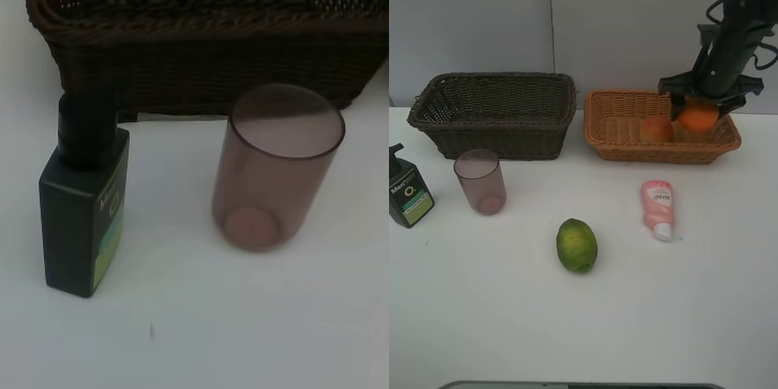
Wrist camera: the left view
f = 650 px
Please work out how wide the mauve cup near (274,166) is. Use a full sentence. For the mauve cup near (274,166), the width is 0.063 m.
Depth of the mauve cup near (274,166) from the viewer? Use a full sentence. The distance from the camera to the mauve cup near (274,166) is 0.378 m.
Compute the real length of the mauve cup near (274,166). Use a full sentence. The estimate for the length of the mauve cup near (274,166) is 0.111 m.
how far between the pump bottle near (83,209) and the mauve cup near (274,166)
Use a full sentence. The segment joining the pump bottle near (83,209) and the mauve cup near (274,166) has a length of 0.117 m.
